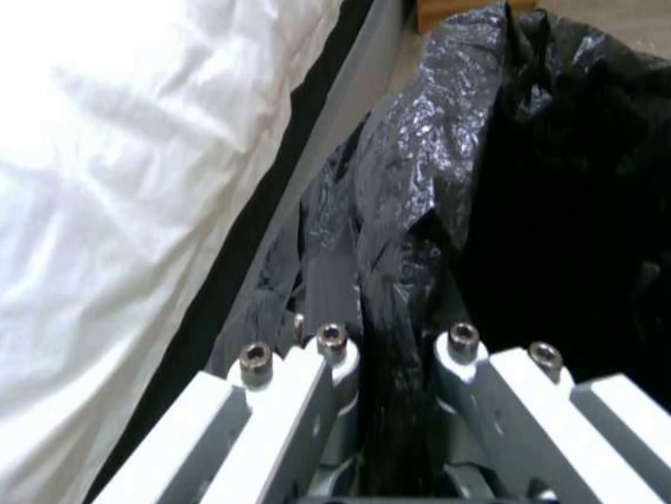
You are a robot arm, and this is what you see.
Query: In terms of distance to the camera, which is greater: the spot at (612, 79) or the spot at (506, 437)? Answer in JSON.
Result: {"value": "spot at (612, 79)"}
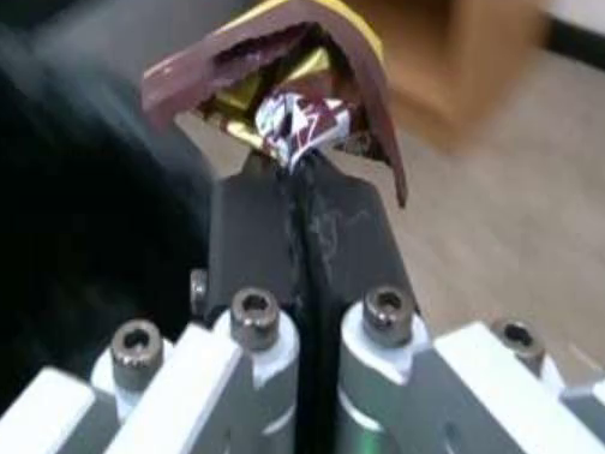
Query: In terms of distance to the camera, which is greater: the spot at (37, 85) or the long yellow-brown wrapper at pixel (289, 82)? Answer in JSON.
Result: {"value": "spot at (37, 85)"}
